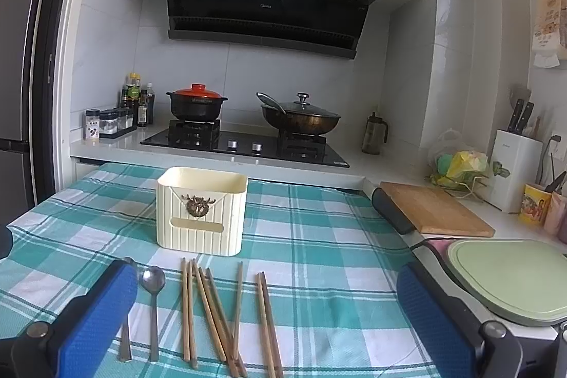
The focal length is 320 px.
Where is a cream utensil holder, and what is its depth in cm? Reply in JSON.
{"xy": [201, 206], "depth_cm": 52.3}
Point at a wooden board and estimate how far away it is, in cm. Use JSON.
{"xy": [429, 208], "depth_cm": 68.6}
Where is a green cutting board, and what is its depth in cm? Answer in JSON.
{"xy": [501, 282], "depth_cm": 38.0}
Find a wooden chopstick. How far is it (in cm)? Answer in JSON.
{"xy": [270, 319], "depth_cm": 40.2}
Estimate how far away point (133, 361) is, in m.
0.288
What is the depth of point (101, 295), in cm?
8.7
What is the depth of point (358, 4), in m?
1.177
